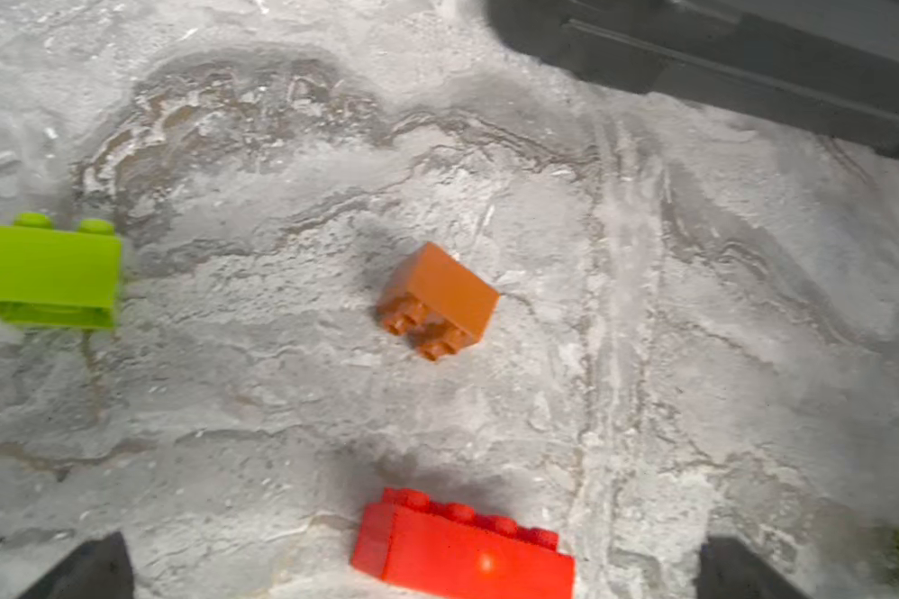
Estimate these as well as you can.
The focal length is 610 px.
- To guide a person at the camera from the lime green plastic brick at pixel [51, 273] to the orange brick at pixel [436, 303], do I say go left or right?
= right
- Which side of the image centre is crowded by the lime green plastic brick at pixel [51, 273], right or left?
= left
